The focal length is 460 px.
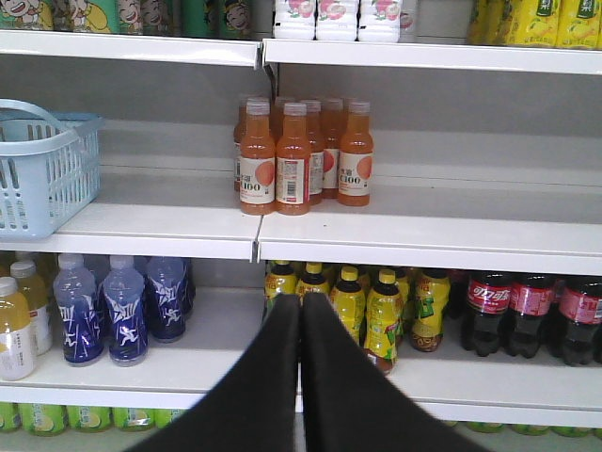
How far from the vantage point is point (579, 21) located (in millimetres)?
701

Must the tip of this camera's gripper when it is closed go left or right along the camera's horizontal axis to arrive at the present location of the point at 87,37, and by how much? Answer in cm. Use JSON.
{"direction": "left", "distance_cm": 28.4}

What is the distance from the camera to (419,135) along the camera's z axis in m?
1.03

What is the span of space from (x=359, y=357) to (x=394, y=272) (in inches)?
31.06

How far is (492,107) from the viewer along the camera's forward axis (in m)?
1.00

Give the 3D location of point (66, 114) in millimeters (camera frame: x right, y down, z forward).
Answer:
(-436, -185, 879)

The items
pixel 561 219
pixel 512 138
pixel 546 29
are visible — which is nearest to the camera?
pixel 546 29

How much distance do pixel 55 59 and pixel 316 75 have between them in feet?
1.81

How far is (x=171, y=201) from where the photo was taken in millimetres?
891

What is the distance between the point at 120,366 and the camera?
0.89 metres

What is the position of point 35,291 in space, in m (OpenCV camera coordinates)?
(-0.487, 0.146, 0.867)

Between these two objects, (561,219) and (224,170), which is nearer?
(561,219)

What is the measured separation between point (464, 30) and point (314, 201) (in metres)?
0.47

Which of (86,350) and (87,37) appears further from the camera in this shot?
(86,350)

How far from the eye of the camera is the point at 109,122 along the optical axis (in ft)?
3.40

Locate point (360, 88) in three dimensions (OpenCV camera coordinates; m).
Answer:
(0.134, -0.268, 1.007)

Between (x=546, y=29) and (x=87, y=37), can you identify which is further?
(x=546, y=29)

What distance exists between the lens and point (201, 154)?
1.05 metres

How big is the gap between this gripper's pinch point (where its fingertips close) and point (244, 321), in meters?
0.96

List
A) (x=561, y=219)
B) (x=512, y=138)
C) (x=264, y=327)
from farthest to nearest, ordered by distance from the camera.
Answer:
(x=512, y=138) > (x=561, y=219) > (x=264, y=327)

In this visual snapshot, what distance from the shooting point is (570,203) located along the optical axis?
38.45 inches

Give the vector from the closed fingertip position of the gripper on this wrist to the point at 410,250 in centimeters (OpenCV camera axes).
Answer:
(17.7, 2.9, 61.6)

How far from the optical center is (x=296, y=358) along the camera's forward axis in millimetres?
89

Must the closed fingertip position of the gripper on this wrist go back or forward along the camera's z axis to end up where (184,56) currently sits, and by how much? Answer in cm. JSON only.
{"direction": "forward", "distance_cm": 51.9}

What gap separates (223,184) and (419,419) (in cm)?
96.9

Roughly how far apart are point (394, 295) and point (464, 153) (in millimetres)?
391

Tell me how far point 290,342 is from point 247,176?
2.437 feet
